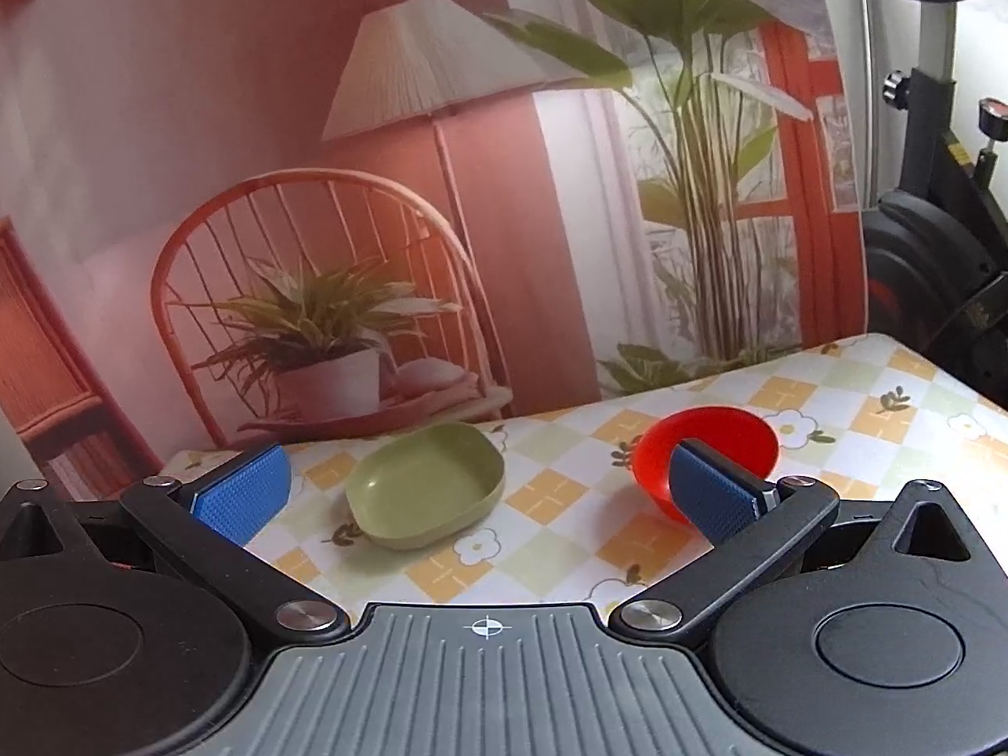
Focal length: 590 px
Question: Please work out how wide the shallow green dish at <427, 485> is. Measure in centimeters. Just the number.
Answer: 15.1

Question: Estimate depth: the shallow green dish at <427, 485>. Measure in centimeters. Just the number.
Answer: 56.0

